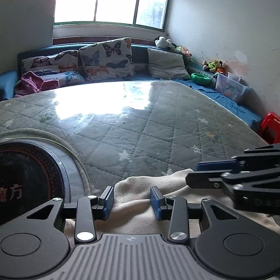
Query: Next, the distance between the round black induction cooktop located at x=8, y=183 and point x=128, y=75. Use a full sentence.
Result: Taking depth into account, the round black induction cooktop located at x=8, y=183 and point x=128, y=75 are 1769 millimeters apart.
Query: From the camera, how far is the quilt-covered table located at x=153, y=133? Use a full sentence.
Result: The z-distance from the camera to the quilt-covered table located at x=153, y=133 is 285 millimeters.
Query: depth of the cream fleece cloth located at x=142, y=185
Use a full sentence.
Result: The z-distance from the camera to the cream fleece cloth located at x=142, y=185 is 177 millimeters.
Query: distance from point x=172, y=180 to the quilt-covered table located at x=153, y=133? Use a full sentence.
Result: Point x=172, y=180 and the quilt-covered table located at x=153, y=133 sit about 113 millimeters from each other.
